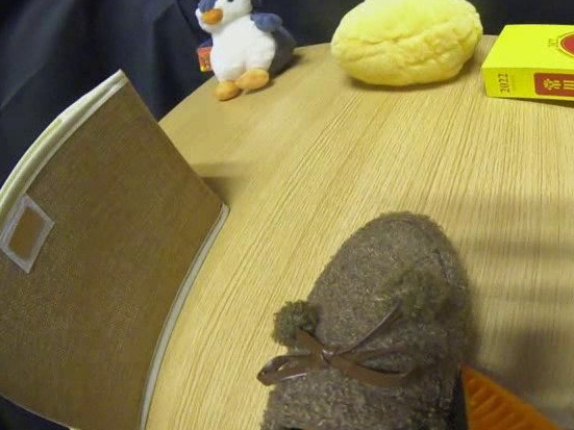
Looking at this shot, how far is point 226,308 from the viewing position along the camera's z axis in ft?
0.81

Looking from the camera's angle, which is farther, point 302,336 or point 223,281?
point 223,281

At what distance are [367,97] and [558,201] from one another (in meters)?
0.25

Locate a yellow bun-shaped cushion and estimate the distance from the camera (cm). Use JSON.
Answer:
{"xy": [406, 36], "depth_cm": 27.6}

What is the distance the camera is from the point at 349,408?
8.9cm

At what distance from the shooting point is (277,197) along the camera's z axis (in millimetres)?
302

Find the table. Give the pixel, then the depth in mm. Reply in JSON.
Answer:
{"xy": [548, 199], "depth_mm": 180}

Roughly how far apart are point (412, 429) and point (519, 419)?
3.5cm

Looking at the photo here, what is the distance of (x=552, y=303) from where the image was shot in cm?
13.9

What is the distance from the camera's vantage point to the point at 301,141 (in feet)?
1.14

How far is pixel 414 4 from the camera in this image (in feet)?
0.88

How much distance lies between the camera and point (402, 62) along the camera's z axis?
29.7cm

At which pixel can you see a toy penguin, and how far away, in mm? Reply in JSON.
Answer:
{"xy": [238, 41], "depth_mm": 455}

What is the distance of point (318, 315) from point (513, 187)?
6.90 inches

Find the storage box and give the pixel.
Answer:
(91,262)

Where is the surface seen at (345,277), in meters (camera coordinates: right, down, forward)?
(0.023, 0.029, 0.137)

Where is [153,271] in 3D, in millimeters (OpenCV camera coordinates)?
(-106, 44, 245)

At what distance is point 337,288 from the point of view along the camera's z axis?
13.4 cm

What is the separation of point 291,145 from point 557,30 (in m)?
0.35

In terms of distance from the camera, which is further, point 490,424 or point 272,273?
point 272,273

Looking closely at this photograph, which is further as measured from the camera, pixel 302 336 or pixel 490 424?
pixel 302 336
